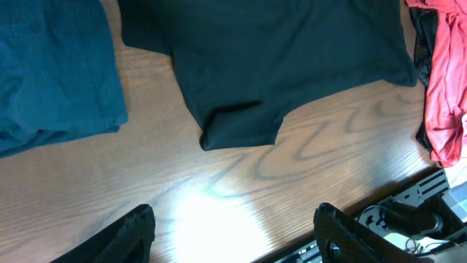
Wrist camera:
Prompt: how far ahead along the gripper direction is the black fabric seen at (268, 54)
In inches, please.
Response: approx. 16.7 in

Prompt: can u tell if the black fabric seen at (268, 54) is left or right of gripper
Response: right

